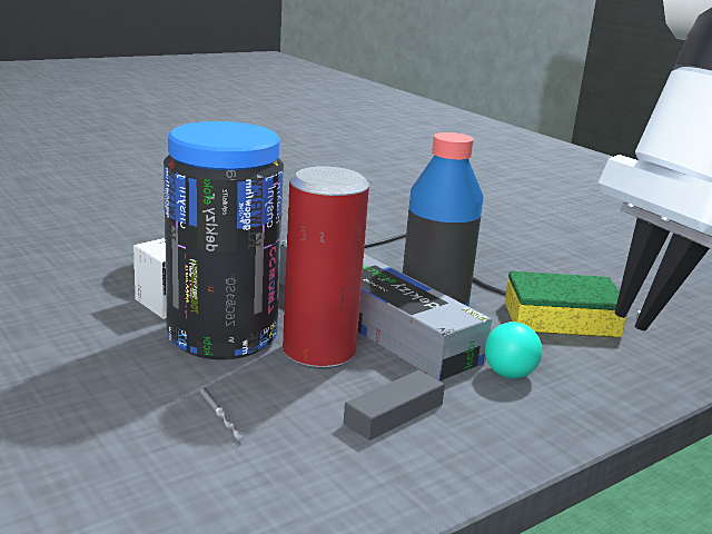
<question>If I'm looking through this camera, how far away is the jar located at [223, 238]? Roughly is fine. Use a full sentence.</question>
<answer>Looking through the camera, the jar located at [223, 238] is about 22 inches away.</answer>
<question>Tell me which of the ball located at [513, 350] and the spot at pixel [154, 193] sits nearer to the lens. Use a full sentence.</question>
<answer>Of the ball located at [513, 350] and the spot at pixel [154, 193], the shallower in depth is the ball located at [513, 350].</answer>
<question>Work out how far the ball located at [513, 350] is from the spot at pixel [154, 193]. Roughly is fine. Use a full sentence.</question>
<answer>As the crow flies, the ball located at [513, 350] to the spot at pixel [154, 193] is 19 inches.</answer>
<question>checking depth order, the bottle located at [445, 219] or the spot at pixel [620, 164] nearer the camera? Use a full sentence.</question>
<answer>Between the spot at pixel [620, 164] and the bottle located at [445, 219], the nearer to the camera turns out to be the spot at pixel [620, 164].</answer>
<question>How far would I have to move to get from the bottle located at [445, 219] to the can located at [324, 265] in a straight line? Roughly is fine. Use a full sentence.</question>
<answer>The segment joining the bottle located at [445, 219] and the can located at [324, 265] has a length of 5 inches.</answer>
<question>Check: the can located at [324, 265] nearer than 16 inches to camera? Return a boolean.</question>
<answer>False</answer>
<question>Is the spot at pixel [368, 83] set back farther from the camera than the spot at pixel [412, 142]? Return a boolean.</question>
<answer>True</answer>
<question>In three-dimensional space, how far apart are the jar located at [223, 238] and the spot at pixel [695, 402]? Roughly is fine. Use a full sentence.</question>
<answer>The segment joining the jar located at [223, 238] and the spot at pixel [695, 402] has a length of 14 inches.</answer>
